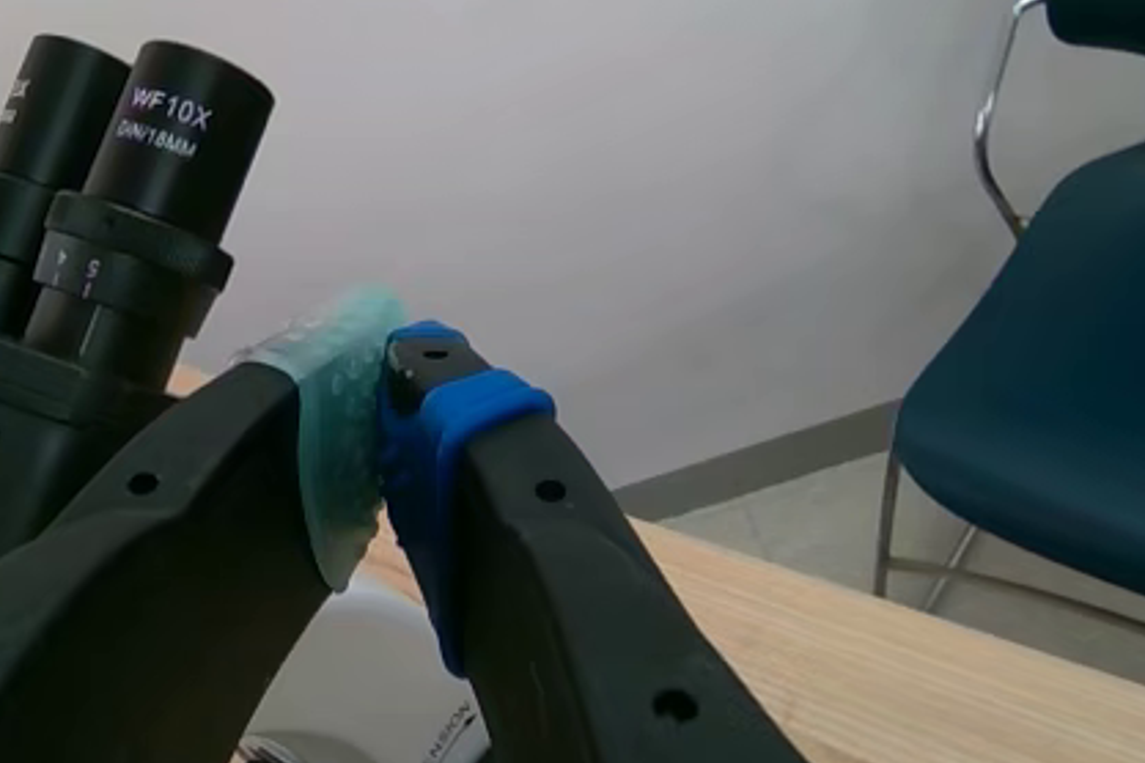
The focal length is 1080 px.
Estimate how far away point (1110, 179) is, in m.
1.042
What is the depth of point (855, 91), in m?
1.105
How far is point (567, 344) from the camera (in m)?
1.284
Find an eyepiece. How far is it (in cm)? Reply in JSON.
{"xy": [130, 267], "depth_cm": 19.4}
